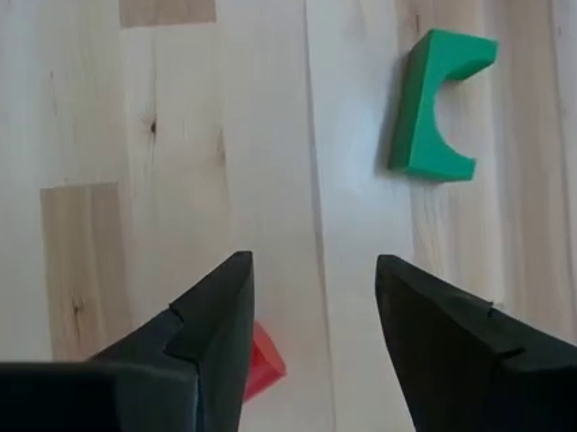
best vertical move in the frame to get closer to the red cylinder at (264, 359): down
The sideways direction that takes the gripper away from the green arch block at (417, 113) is left.
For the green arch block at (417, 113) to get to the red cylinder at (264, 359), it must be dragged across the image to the left.
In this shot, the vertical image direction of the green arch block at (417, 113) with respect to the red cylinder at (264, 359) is up.
